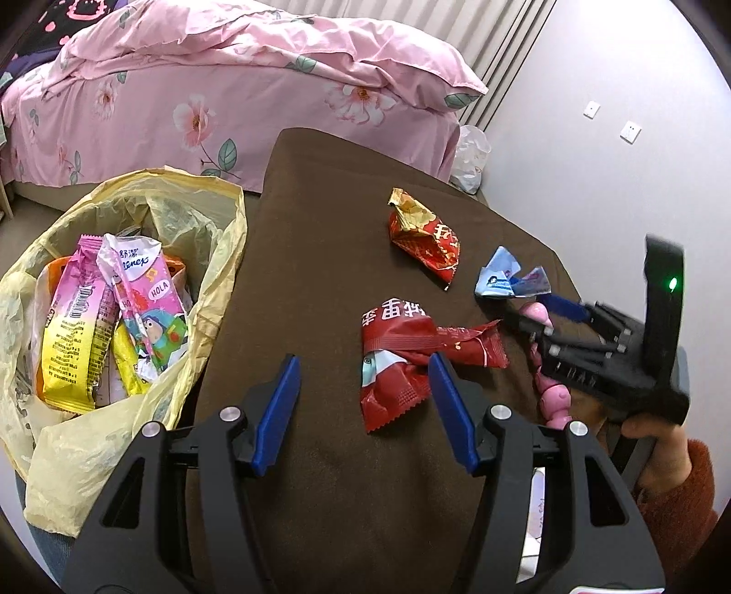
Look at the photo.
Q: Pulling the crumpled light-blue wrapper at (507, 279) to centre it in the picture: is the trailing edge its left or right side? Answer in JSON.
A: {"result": "right"}
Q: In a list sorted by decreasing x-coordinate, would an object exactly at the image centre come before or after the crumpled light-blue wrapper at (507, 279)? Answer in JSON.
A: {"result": "after"}
